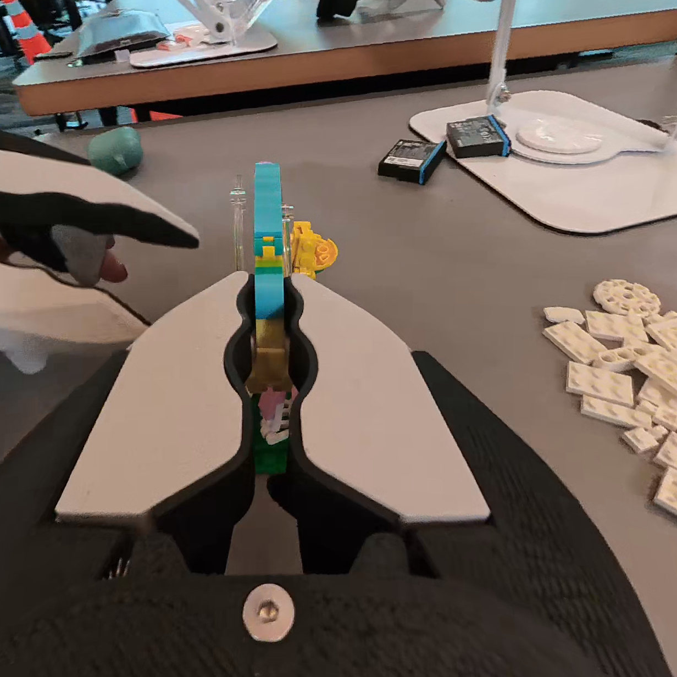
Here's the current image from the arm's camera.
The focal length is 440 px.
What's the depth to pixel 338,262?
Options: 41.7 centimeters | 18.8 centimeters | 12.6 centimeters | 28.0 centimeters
28.0 centimeters
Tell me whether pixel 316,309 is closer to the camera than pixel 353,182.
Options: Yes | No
Yes
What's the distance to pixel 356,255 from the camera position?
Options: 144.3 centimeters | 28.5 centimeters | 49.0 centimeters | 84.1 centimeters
28.5 centimeters
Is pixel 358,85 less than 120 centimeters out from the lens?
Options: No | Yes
Yes
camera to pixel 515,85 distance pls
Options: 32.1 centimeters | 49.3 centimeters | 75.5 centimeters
49.3 centimeters
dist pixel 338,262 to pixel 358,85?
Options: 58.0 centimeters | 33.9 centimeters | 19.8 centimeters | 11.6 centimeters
33.9 centimeters
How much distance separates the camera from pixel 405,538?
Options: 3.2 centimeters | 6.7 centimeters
6.7 centimeters
